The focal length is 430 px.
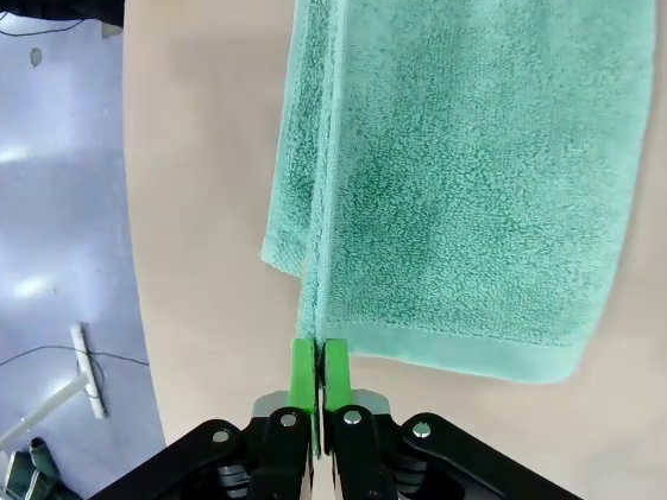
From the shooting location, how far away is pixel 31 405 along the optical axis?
2.02 m

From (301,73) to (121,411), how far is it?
1.99m

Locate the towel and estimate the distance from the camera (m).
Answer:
(476, 172), 0.174 m

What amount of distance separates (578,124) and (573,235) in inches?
1.91

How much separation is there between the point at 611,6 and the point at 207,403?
32.4cm

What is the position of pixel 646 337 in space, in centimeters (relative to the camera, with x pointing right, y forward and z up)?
(16.3, 18.0, -4.5)

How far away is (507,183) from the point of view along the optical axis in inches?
6.76

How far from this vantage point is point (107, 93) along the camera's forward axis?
1.24m

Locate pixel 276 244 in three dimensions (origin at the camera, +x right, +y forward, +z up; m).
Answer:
(-0.029, 0.216, 0.003)

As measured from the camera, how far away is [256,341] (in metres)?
0.24

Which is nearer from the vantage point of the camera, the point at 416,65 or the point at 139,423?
the point at 416,65

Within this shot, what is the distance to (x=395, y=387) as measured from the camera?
8.91 inches

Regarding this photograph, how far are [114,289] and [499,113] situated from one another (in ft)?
5.28

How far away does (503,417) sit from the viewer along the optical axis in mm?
215

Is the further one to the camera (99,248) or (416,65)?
(99,248)

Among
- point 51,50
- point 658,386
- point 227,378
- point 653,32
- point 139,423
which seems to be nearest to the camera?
point 653,32

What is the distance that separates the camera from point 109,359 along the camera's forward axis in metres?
1.62

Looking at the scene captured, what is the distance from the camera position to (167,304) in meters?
0.25
